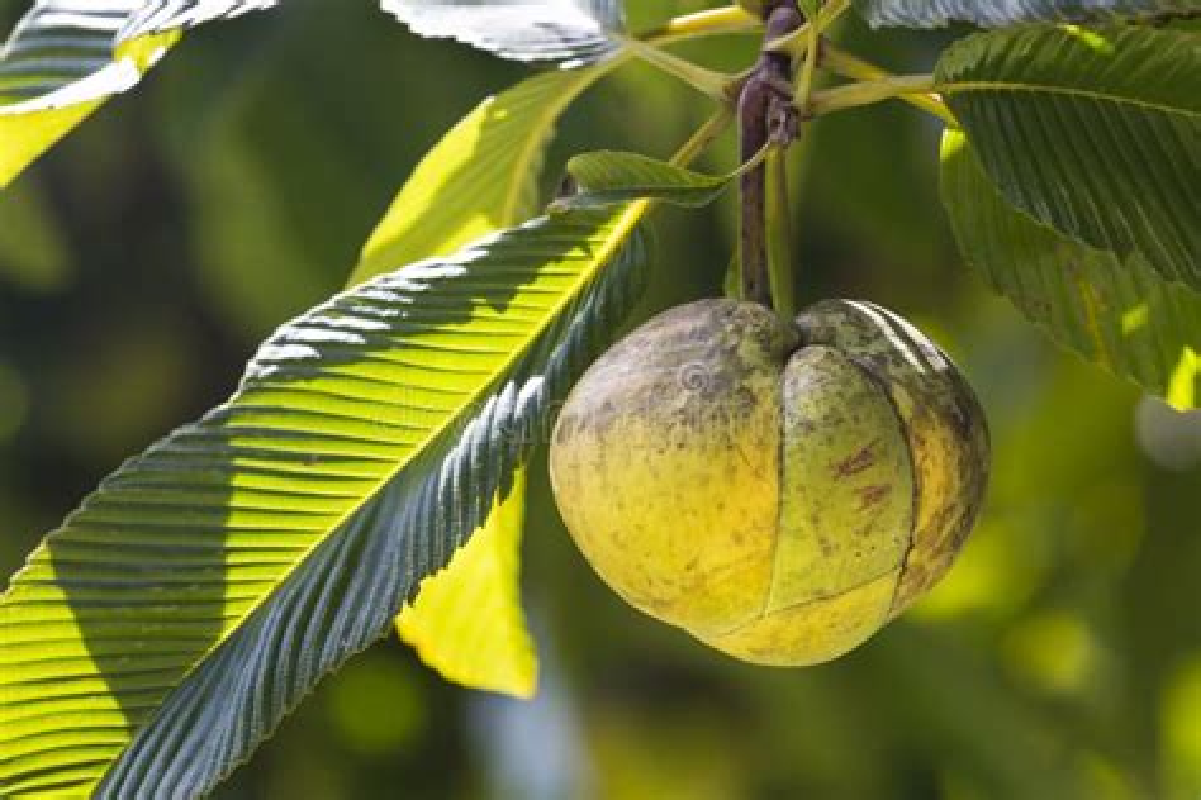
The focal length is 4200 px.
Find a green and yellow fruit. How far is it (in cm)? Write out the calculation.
Position in the image: (774, 472)
Edge pixels: (551, 472), (986, 472)
Size in the image = 986 − 551 = 435 px
Physical size ≈ 10.5 cm
Depth = focal length × physical size / size in the image = 4200 × 10.5 / 435 = 101.4 cm
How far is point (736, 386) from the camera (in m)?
1.01
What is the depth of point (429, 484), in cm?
107.2
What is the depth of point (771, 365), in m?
1.02
